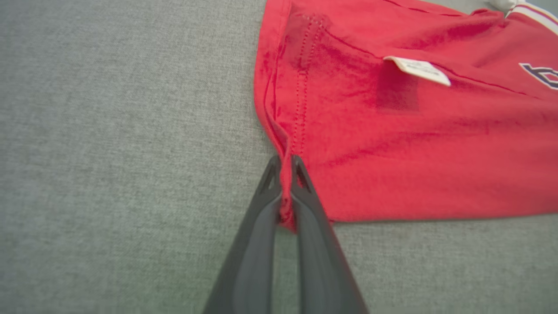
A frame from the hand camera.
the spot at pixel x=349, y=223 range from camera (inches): 4.0
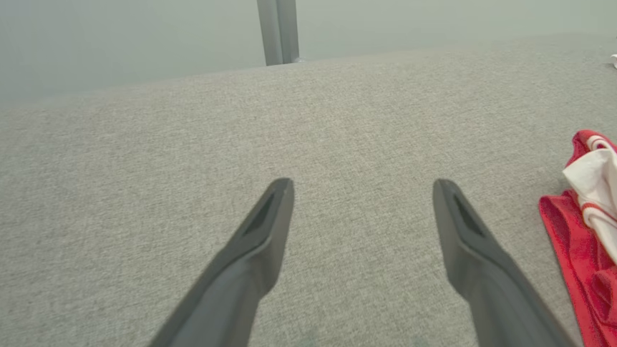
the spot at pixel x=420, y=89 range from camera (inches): 11.8
